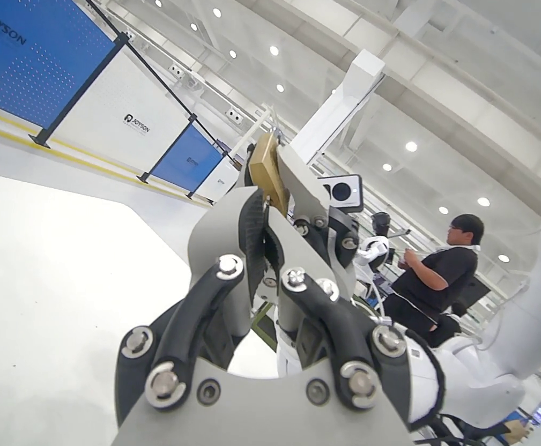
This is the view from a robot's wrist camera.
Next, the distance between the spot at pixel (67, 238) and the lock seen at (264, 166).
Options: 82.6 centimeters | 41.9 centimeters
41.9 centimeters

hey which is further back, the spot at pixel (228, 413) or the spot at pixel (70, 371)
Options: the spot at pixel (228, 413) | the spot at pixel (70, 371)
the spot at pixel (70, 371)

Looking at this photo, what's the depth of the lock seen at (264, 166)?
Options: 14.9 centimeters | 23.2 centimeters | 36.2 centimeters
14.9 centimeters

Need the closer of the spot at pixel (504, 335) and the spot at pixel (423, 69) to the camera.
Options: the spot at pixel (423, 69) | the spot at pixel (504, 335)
the spot at pixel (504, 335)

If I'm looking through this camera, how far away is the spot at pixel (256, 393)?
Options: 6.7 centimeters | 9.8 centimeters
6.7 centimeters

